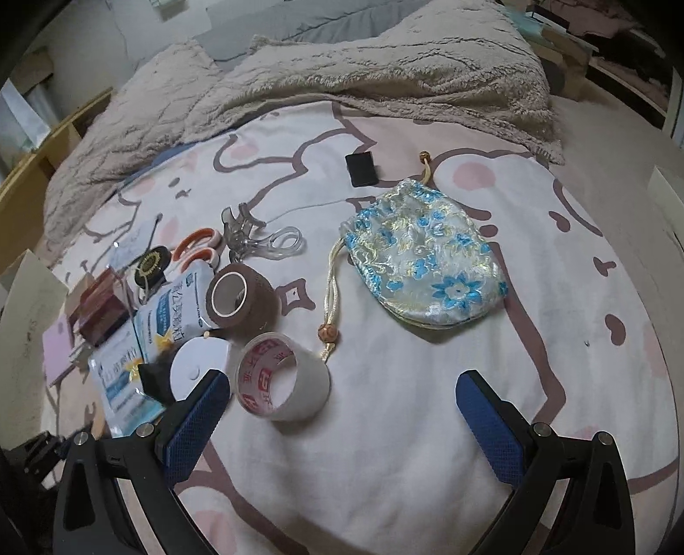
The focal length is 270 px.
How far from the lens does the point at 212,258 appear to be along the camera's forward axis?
0.209m

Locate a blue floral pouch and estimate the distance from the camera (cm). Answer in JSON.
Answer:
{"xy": [424, 266], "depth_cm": 16.0}

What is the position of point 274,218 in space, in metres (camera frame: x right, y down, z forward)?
(-0.058, -0.052, 0.224)

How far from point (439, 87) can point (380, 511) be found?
40.2 centimetres

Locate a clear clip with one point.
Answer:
[259,240]

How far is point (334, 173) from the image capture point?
0.830 feet

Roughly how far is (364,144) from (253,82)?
269 millimetres

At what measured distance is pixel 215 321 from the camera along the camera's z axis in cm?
15.4

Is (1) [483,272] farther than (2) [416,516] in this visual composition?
Yes

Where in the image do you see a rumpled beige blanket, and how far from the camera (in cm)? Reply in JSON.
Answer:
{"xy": [342, 75], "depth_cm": 28.8}

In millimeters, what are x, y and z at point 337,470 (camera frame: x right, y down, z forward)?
(-3, 98, 111)

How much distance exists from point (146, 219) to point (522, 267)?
1.440ft

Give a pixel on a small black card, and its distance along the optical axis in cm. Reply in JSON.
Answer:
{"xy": [362, 169], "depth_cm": 23.0}

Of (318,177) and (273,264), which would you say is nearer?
(273,264)

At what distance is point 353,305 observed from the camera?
0.532ft

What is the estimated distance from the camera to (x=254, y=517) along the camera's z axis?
0.099m

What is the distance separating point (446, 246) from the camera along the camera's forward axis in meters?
0.164

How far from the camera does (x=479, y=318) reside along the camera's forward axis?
5.50 inches

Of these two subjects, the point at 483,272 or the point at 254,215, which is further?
the point at 254,215

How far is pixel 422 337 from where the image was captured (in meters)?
0.143

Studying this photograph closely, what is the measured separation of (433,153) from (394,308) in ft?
0.611
